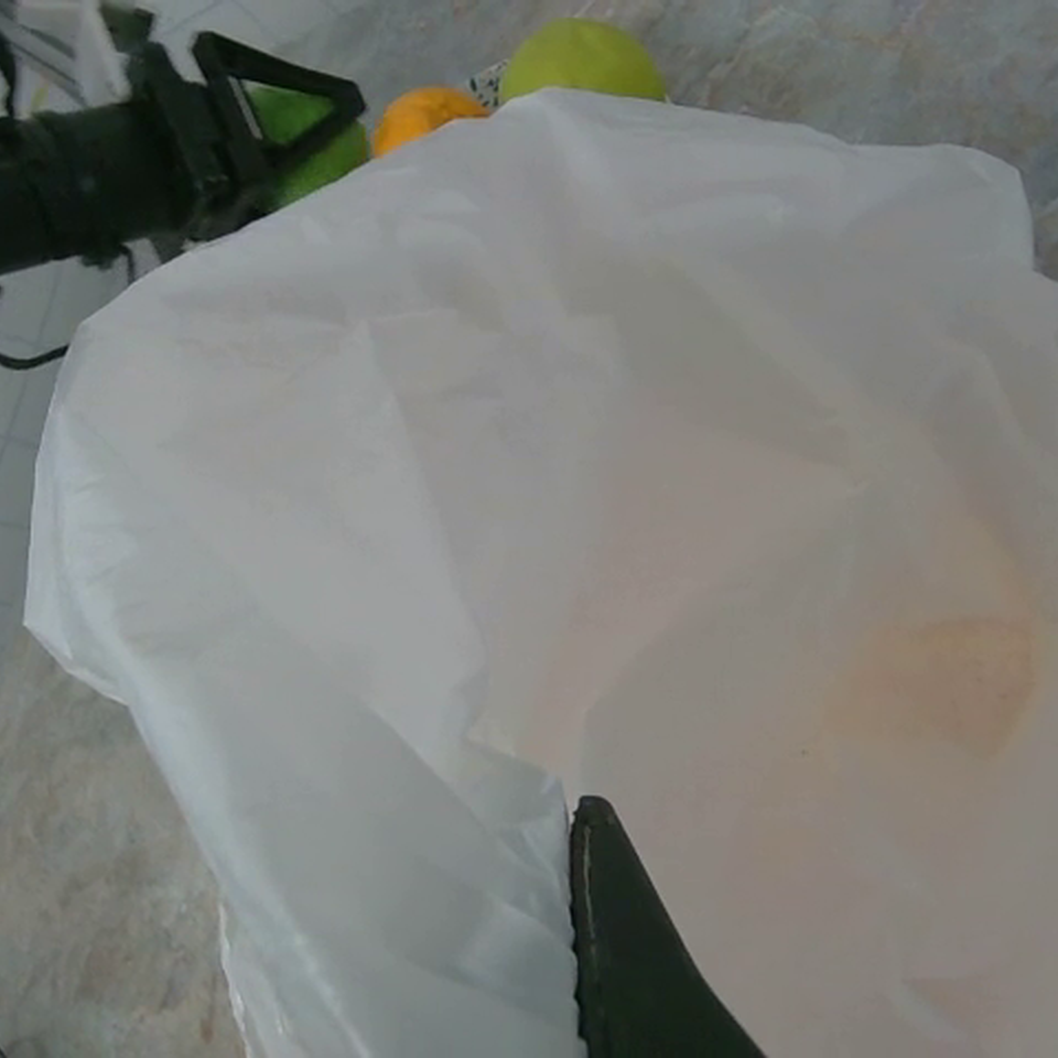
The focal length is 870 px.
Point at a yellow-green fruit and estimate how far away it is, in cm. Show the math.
Pixel: (574, 54)
Endpoints: (511, 59), (650, 57)
Size in pixels = sqrt((650 - 511)^2 + (59 - 57)^2) = 139 px
Real size: about 5.3 cm
Depth = focal length * real size / size in pixels = 870 * 5.3 / 139 = 33.2 cm
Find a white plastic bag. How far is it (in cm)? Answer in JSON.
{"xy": [858, 607], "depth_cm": 26.3}
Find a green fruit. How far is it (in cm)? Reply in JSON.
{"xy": [285, 111], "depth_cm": 38.5}
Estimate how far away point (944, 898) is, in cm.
23.5
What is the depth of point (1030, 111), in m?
0.27
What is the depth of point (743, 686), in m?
0.27
